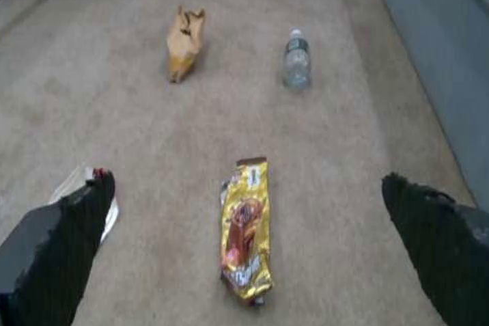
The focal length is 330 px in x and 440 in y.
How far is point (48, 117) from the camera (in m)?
0.661
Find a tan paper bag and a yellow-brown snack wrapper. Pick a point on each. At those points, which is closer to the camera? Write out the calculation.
Tan paper bag: at (184, 42), depth ≈ 74.2 cm
Yellow-brown snack wrapper: at (246, 228), depth ≈ 45.9 cm
Compare the depths: 45.9 < 74.2
Answer: yellow-brown snack wrapper
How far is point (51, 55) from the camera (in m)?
0.828
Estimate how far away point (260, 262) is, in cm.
41.0
